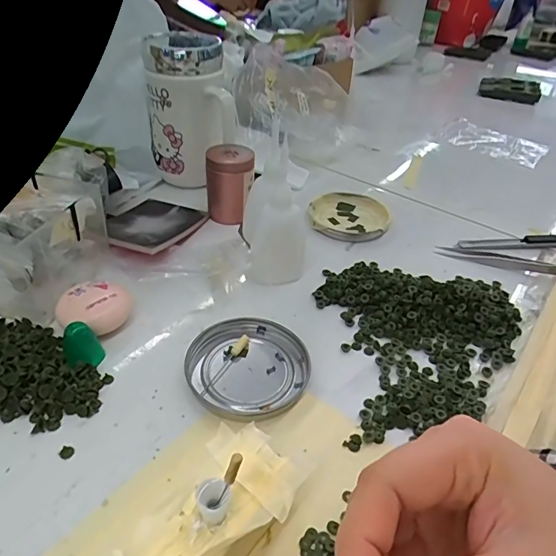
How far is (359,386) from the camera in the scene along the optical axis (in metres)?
0.29

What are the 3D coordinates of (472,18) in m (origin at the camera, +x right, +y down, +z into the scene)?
(0.495, -0.661, 1.147)

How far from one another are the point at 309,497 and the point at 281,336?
0.11m

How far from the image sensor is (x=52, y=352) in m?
0.29

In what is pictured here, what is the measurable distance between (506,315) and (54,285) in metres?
0.35

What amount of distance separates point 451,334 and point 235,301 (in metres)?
0.16

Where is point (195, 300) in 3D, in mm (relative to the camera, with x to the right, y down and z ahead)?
(-63, 17, 345)

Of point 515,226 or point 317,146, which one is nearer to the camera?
point 317,146

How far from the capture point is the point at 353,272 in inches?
15.19

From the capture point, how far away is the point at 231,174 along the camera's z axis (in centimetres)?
40.5

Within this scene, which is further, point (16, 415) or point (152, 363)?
point (152, 363)

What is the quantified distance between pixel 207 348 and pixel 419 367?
0.477ft

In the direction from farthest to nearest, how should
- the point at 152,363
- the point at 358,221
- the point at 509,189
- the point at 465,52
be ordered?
the point at 465,52
the point at 509,189
the point at 358,221
the point at 152,363

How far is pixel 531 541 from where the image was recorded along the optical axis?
150 millimetres

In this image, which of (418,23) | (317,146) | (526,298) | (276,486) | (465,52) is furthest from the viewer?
(465,52)

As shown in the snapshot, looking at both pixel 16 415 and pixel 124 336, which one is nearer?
pixel 16 415

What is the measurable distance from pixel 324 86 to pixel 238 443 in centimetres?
50.0

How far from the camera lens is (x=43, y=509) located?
22.3 cm

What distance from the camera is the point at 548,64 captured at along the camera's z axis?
4.091 feet

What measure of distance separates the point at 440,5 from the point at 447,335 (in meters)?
1.22

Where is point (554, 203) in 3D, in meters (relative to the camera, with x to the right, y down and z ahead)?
(0.385, -0.104, 0.628)

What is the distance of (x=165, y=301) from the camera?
33.9cm

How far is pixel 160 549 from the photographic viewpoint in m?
0.18
